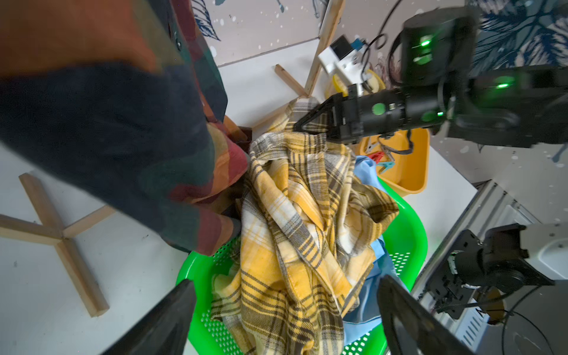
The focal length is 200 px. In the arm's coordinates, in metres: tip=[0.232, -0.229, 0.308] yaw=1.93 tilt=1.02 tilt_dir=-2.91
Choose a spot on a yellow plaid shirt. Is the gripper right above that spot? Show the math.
Yellow plaid shirt: at (314, 217)
Where the gripper would land: (255, 294)
Error right in the picture ≈ 0.069 m
Error up in the picture ≈ 0.082 m
Picture right, in the arm's axes = (cos(yaw), sin(yaw)) = (cos(1.93), sin(1.93)) = (-0.352, 0.936)
Picture up, in the arm's axes = (-sin(yaw), cos(yaw)) = (-0.936, -0.352)
Move = error right × picture right + error up × picture up = 0.069 × (-0.352, 0.936) + 0.082 × (-0.936, -0.352) = (-0.101, 0.036) m
Target = tip + move = (0.232, -0.229) + (-0.101, 0.036) = (0.131, -0.193) m
Length of the move = √((-0.101)² + 0.036²) = 0.107 m
Lined up (within 0.02 m)? 0.107 ≥ 0.02, so no
